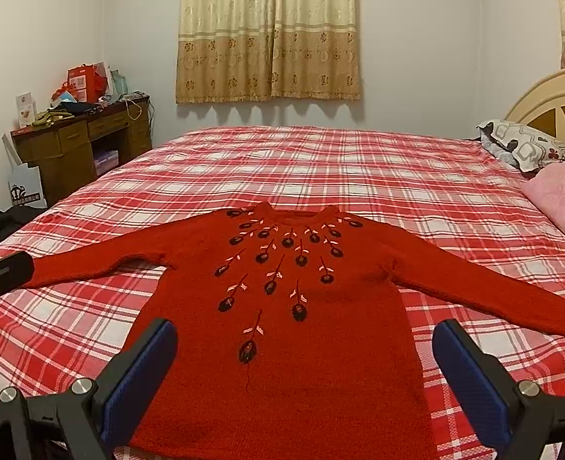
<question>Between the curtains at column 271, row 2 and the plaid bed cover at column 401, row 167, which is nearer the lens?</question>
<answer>plaid bed cover</answer>
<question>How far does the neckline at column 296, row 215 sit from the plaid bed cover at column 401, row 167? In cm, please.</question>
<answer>48.5</answer>
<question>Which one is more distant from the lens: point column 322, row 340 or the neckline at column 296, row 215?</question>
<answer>neckline at column 296, row 215</answer>
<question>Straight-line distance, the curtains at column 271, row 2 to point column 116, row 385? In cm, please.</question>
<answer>251.1</answer>
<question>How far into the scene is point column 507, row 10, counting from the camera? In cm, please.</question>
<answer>120.2</answer>
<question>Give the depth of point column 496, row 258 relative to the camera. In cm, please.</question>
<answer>45.7</answer>
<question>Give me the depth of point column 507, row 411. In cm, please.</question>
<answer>5.3</answer>
